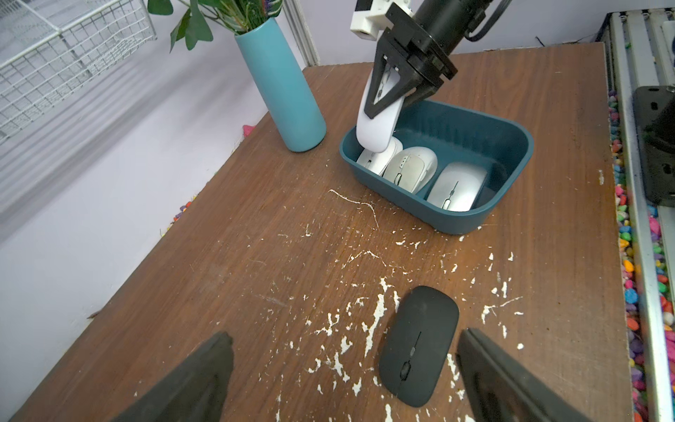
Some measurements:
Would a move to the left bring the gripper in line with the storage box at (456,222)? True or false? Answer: false
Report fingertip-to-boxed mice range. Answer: My estimate: 29.1 centimeters.
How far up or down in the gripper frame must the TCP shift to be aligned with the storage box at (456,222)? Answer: You'd move 5.0 centimeters down.
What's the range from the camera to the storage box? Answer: Depth: 27.5 centimeters.
